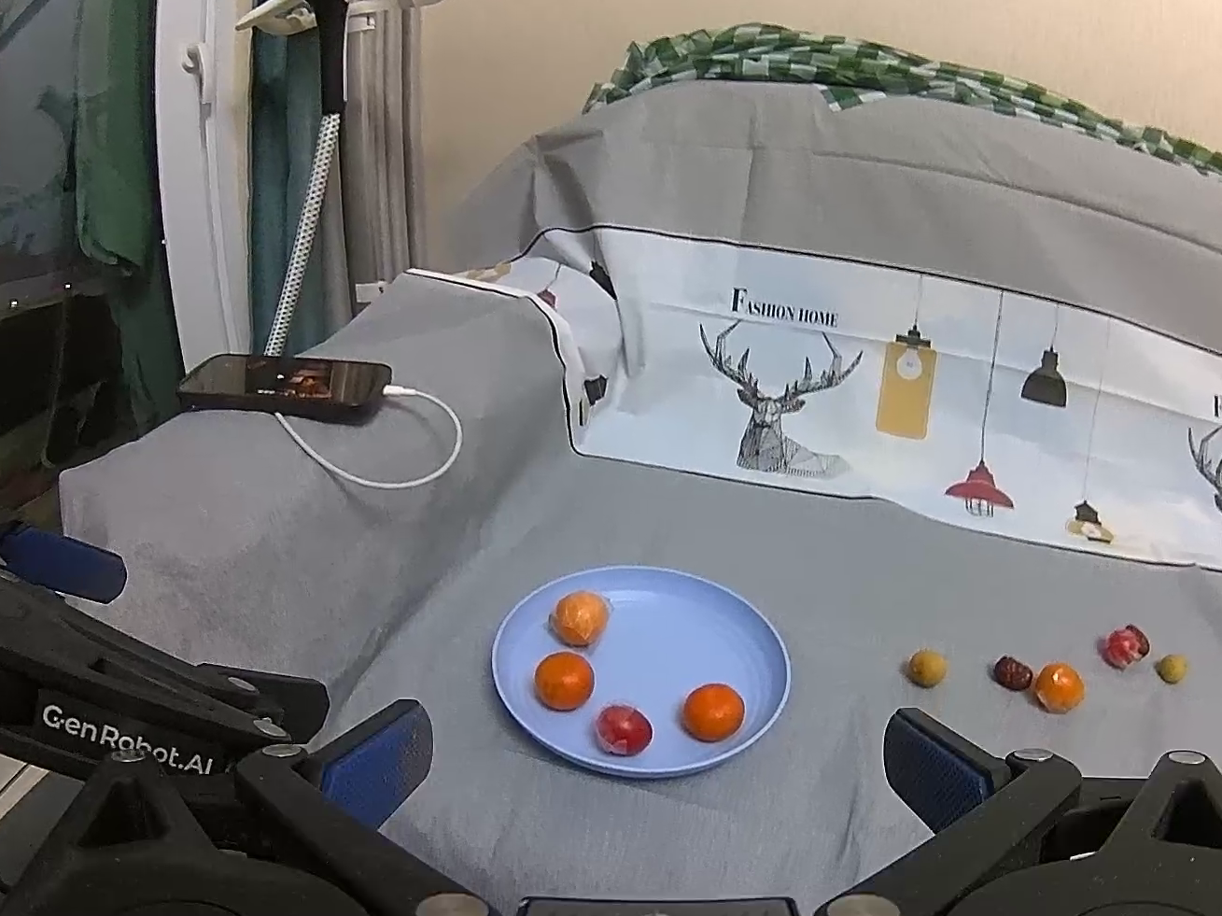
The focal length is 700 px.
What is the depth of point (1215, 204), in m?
0.580
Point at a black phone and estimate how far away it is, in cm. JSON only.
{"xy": [326, 389], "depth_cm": 45.2}
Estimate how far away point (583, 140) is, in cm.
77.9
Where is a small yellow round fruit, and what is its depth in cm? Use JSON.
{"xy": [927, 668], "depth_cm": 48.1}
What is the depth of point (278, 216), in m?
0.872
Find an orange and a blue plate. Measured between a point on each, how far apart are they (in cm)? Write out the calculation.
Orange: pixel (564, 676), depth ≈ 43.4 cm
Blue plate: pixel (678, 634), depth ≈ 51.0 cm
Gap across the image ≈ 7.6 cm
Depth gap = 51.0 - 43.4 = 7.6 cm
Straight-line distance = √(gap across the image² + depth gap²) = √(7.6² + 7.6²) = 10.7 cm
